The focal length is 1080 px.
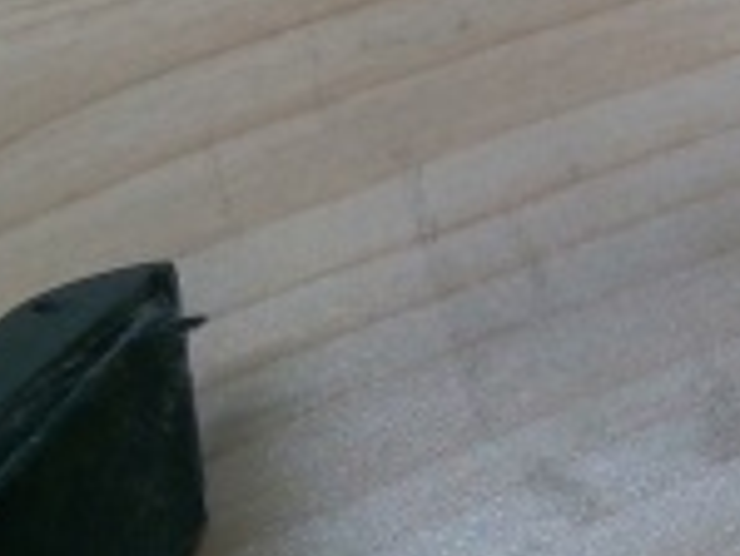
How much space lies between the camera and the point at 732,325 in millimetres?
98

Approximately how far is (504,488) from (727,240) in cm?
3.2

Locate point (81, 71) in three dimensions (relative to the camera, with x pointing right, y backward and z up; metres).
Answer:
(-0.030, -0.124, 0.022)

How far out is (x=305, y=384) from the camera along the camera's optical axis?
0.10 metres

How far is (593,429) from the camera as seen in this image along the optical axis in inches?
3.79

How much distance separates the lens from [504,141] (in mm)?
111

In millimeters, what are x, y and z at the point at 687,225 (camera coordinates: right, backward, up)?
(31, -103, 5)

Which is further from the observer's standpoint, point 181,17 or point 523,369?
point 181,17

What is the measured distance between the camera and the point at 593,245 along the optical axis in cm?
10.4

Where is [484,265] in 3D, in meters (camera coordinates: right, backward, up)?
(0.011, -0.105, 0.001)

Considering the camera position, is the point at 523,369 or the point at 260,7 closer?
the point at 523,369

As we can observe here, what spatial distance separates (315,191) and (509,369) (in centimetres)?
2.8

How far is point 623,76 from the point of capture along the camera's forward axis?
112mm

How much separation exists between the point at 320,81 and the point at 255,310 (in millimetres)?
27

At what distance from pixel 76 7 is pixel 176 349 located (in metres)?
0.06

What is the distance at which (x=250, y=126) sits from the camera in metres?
0.12

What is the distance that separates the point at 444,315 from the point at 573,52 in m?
0.03

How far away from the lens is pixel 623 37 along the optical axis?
114 millimetres

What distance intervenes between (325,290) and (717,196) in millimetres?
40

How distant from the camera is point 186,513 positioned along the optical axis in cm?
9.5

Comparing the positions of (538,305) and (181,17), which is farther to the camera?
(181,17)
